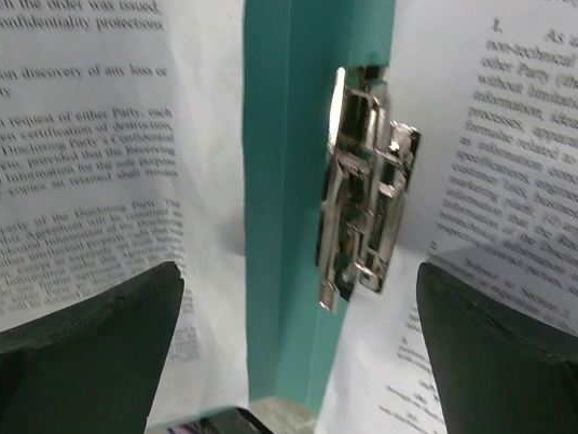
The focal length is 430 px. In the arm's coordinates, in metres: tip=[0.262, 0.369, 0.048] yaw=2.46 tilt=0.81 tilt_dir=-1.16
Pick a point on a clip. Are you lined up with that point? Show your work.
Clip: at (372, 148)
Spot straight below the gripper: (344, 244)
Offset right in the picture ≈ 0.009 m
Offset up in the picture ≈ 0.041 m
Picture right, in the arm's axes = (cos(yaw), sin(yaw)) = (cos(2.46), sin(2.46)) = (-0.777, 0.630)
Picture up, in the arm's axes = (-sin(yaw), cos(yaw)) = (-0.630, -0.777)
Move = offset right × picture right + offset up × picture up = 0.009 × (-0.777, 0.630) + 0.041 × (-0.630, -0.777) = (-0.033, -0.026) m
Target = tip + move = (0.262, 0.369) + (-0.033, -0.026) = (0.229, 0.343) m
Length of the move = √((-0.033)² + (-0.026)²) = 0.042 m
Lined up (within 0.02 m)? 0.042 ≥ 0.02, so no
